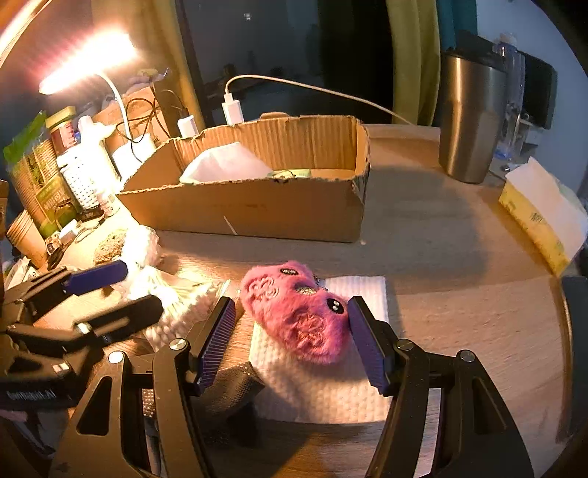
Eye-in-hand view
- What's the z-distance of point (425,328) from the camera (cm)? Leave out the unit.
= 12.3
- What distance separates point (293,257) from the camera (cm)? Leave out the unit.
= 18.5
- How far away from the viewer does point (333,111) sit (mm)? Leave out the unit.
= 764
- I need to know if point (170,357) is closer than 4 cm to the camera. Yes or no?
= no
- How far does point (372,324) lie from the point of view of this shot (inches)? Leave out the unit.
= 3.5
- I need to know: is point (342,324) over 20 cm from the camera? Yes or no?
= no
